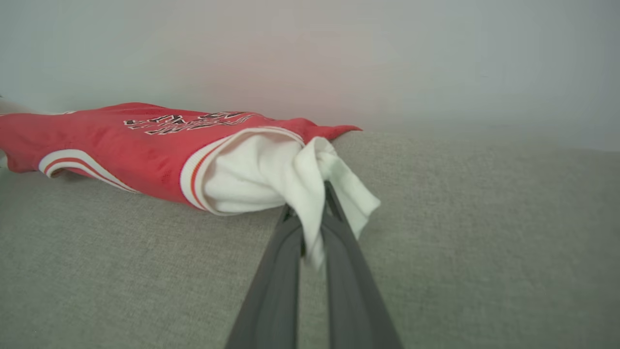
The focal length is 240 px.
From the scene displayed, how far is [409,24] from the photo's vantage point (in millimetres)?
278

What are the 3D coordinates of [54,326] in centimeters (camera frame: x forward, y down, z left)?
(13.7, 9.8, 16.2)

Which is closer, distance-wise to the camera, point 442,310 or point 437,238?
point 442,310

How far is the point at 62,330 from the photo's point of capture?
13.6 cm

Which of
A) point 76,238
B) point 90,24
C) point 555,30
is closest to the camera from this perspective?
point 76,238

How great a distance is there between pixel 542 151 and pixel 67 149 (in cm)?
41.4

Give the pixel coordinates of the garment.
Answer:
(121, 135)

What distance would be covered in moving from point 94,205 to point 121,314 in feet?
0.355

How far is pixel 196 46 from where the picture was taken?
0.347m

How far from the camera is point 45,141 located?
20.2 centimetres

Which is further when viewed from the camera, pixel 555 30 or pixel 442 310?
pixel 555 30

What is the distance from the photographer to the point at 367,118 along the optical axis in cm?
39.6

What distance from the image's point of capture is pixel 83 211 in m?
0.195

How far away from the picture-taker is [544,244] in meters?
0.148

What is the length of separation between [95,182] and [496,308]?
328mm

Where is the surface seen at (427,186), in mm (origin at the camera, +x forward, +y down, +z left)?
(185, 12, -94)

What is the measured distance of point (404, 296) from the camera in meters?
0.135

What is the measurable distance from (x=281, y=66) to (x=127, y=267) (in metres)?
0.305
